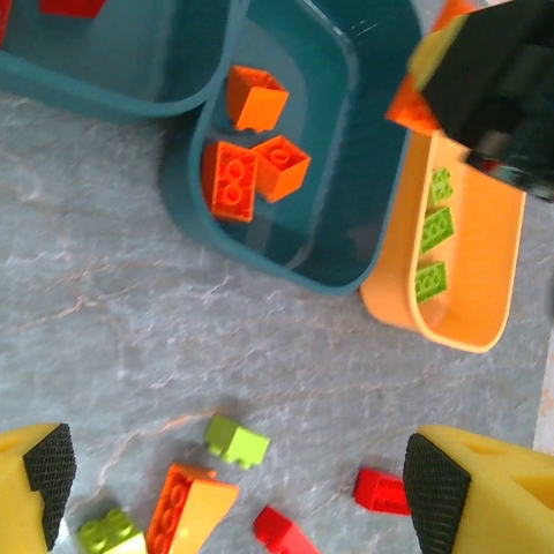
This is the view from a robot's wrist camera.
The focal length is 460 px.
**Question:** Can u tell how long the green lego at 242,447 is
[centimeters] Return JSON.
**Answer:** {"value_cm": 4.3}

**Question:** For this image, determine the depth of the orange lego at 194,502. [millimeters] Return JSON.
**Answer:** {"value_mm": 285}

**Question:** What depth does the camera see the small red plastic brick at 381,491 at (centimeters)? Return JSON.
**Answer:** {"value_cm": 40.6}

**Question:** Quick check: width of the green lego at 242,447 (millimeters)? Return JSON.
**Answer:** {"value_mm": 25}

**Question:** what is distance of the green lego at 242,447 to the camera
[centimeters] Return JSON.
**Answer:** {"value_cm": 30.6}

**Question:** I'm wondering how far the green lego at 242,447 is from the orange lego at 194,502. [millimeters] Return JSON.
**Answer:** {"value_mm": 46}

